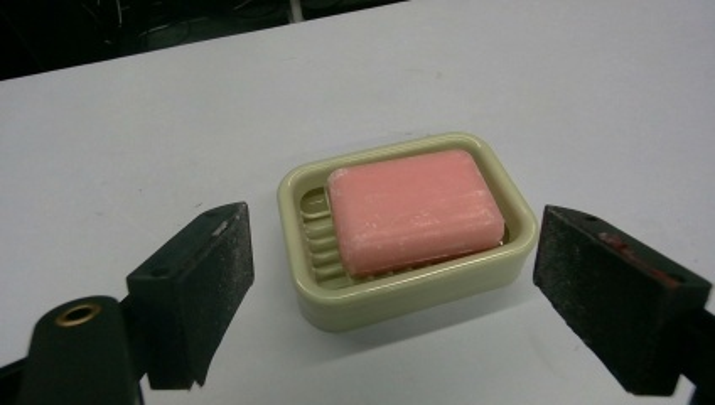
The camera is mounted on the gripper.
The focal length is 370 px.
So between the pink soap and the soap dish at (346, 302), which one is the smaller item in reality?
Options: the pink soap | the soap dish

the pink soap

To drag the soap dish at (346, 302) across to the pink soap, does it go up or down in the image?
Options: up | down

up

